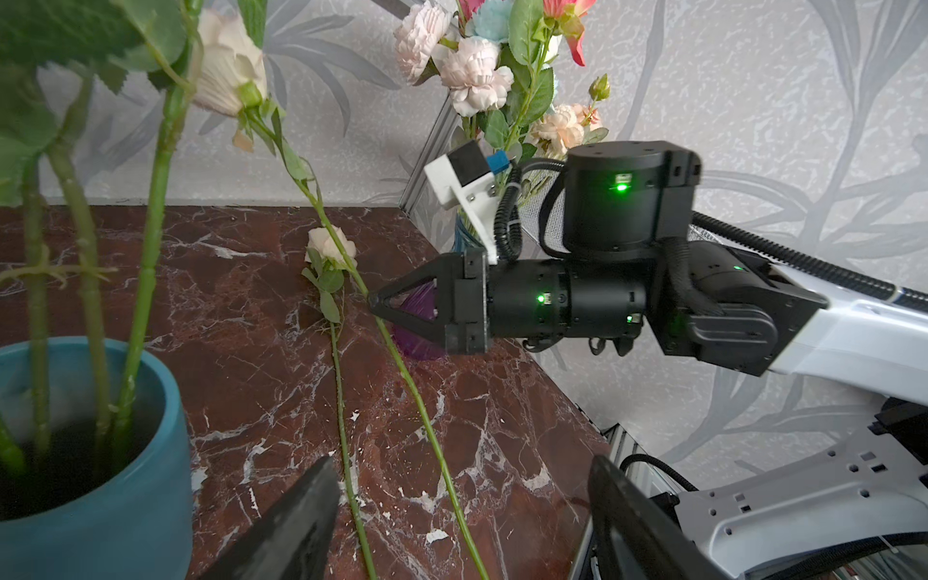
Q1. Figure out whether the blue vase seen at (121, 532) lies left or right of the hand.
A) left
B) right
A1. A)

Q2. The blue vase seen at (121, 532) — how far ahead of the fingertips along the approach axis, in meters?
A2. 0.015 meters

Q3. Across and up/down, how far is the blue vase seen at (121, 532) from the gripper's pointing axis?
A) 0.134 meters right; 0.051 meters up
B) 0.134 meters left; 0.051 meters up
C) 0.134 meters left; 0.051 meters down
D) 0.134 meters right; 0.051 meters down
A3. C)

